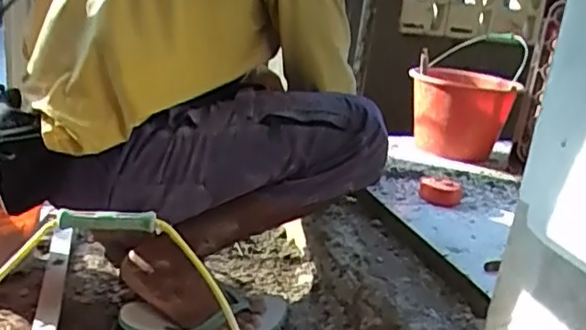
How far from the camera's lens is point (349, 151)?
0.845 meters

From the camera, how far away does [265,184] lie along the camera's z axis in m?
0.855

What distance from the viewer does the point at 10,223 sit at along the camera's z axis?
0.988 m

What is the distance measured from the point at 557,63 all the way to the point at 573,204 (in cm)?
12.9

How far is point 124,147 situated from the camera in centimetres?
81.9

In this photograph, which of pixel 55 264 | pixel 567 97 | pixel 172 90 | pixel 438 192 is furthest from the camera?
pixel 438 192

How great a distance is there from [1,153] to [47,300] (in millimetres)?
270

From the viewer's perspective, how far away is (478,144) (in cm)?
155.5

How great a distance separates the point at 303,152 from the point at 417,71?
840mm

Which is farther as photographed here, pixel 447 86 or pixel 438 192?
pixel 447 86

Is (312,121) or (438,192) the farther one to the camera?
(438,192)

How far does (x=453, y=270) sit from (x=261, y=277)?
373mm

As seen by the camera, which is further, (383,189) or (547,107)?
(383,189)

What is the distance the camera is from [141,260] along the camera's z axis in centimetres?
95.0

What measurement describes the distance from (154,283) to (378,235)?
42.1 cm

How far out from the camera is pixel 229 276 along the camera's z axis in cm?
116.1

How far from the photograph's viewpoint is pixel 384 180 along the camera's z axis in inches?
52.23

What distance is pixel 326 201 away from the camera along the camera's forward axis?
2.881 ft

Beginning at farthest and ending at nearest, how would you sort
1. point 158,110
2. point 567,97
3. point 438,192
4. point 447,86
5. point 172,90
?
point 447,86
point 438,192
point 158,110
point 172,90
point 567,97

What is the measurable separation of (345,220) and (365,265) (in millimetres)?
169

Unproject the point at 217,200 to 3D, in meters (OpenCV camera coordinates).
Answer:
(-0.107, 0.050, 0.867)

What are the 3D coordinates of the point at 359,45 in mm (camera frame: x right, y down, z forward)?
(145, -262, 1337)

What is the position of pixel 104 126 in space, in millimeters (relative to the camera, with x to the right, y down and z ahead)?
(-253, -52, 817)
